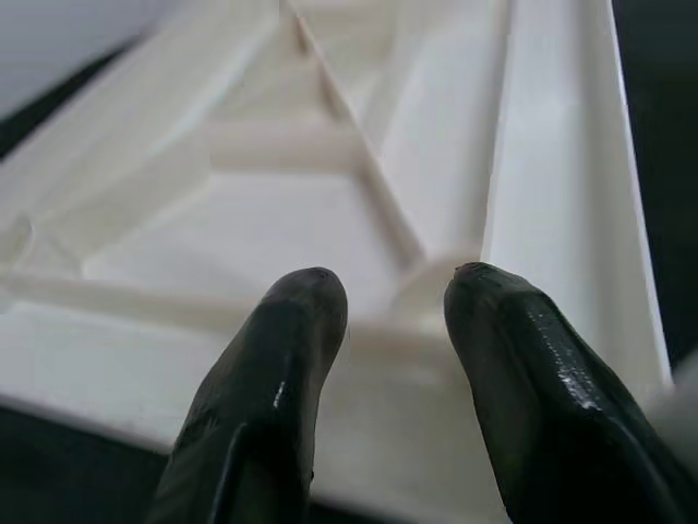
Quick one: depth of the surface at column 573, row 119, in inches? 7 in
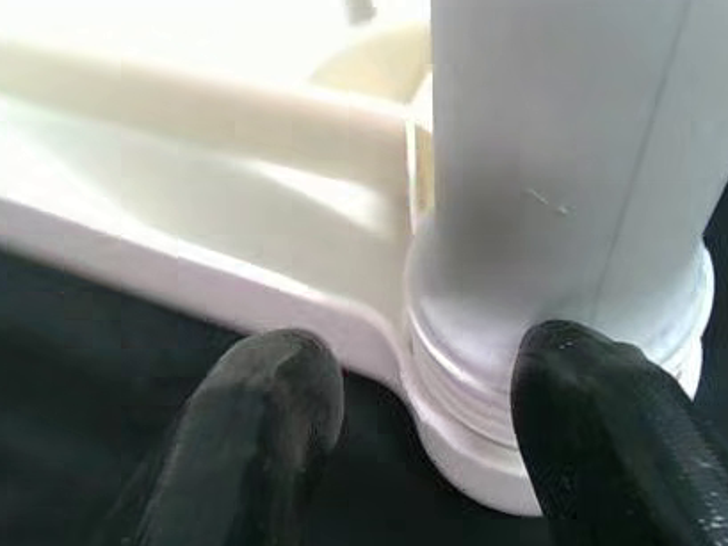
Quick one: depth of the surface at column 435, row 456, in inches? 5 in
